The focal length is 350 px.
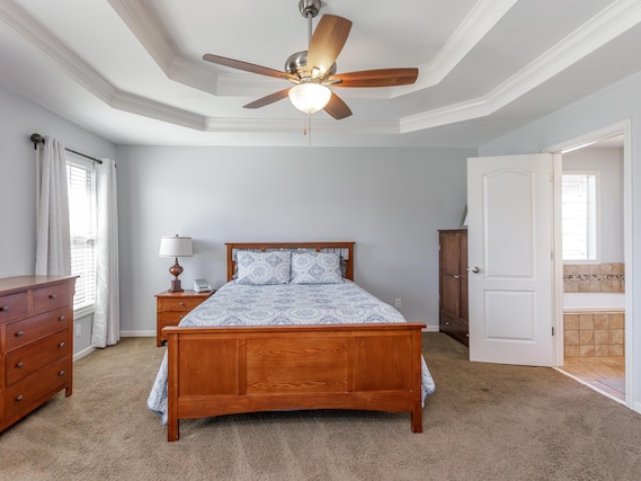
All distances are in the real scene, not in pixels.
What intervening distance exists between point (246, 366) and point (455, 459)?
133 centimetres

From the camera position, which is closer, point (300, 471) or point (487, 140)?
point (300, 471)

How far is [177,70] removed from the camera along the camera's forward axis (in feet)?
9.35

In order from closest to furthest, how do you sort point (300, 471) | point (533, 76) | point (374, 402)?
point (300, 471) < point (374, 402) < point (533, 76)

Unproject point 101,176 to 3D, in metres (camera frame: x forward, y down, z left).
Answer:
(3.95, -0.73, 2.48)

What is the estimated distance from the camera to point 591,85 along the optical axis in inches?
107

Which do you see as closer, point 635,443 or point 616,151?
point 635,443

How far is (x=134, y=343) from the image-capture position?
4.13 metres

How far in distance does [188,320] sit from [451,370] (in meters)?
2.43

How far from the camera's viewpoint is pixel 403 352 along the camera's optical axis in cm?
226

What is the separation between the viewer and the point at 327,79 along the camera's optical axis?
2096mm

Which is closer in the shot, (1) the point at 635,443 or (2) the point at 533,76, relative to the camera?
(1) the point at 635,443

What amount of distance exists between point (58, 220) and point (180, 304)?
57.8 inches

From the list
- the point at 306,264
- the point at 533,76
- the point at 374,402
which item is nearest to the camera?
the point at 374,402

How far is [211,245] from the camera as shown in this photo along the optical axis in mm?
4481

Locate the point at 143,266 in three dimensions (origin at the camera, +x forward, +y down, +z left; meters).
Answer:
(4.41, 0.33, 2.24)

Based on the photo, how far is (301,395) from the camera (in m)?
2.24

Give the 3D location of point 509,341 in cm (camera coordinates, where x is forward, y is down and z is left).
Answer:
(347, 100, -187)

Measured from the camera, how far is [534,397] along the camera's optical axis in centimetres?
275

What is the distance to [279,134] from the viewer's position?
4.03m

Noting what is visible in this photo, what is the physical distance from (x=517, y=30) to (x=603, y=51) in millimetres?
570

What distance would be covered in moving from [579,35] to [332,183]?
9.30 ft

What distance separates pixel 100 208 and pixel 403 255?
371cm
